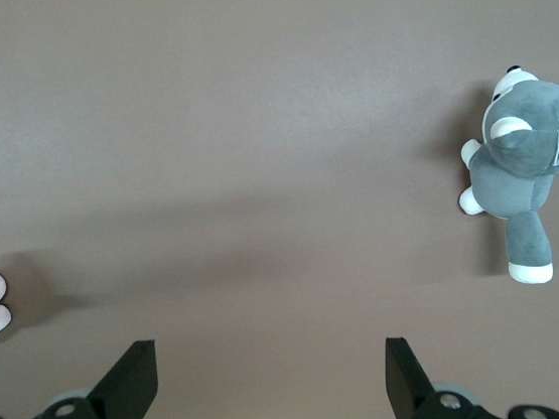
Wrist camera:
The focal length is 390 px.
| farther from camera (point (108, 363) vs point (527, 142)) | Point (108, 363) |
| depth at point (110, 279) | 608 mm |
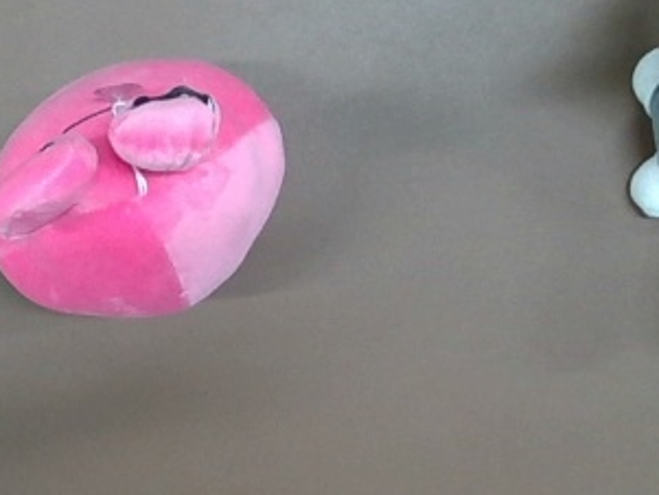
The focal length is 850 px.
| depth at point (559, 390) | 624 mm |
